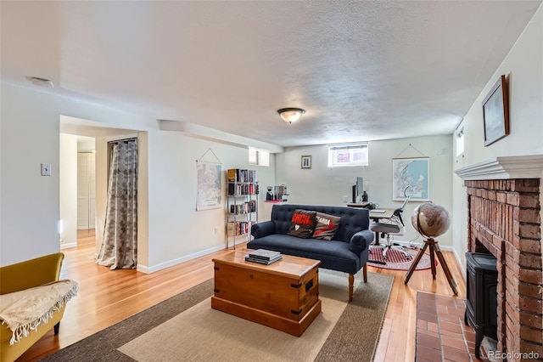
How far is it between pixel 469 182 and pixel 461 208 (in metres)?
1.46

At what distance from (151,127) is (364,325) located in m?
3.65

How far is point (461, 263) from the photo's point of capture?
379 cm

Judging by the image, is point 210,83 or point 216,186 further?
point 216,186

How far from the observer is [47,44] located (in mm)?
1699

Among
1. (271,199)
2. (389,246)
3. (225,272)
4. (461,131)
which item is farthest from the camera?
(271,199)

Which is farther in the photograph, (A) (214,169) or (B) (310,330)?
(A) (214,169)

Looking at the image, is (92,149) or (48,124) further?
(92,149)

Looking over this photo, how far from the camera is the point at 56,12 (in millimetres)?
1370

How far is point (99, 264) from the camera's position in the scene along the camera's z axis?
13.3 ft

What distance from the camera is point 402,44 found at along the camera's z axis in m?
1.70

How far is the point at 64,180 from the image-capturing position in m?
5.21

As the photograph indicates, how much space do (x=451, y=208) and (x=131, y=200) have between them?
5.67 meters

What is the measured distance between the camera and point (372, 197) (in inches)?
219

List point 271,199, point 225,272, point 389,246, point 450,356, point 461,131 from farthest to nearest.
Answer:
point 271,199 → point 389,246 → point 461,131 → point 225,272 → point 450,356

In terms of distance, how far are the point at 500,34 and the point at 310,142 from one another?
14.1ft

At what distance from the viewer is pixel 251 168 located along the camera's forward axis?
5.95 meters

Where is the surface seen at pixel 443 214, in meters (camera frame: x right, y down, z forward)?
(2.07, 0.40, 3.07)

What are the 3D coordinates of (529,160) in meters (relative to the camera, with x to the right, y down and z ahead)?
(1.27, -0.10, 1.25)

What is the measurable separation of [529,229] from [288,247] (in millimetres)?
2237

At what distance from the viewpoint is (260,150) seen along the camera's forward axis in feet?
20.7

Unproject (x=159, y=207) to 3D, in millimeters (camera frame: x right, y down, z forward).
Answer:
(-1700, 407, 3879)

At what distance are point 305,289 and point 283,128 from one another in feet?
9.20
